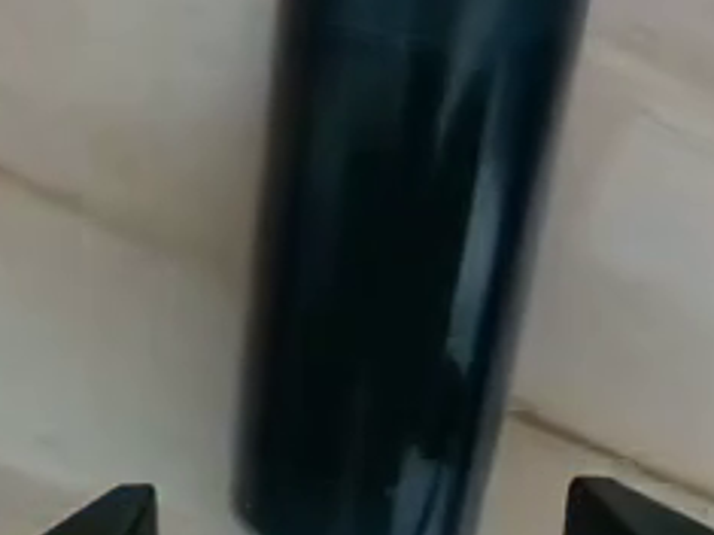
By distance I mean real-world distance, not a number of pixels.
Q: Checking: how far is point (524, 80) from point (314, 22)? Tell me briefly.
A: Approximately 2.3 cm.
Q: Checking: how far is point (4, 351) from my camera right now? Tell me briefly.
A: 14.9 cm or so.
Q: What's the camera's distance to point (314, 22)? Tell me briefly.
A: Estimated at 10.9 cm.
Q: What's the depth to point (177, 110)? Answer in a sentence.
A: Its depth is about 13.8 cm.
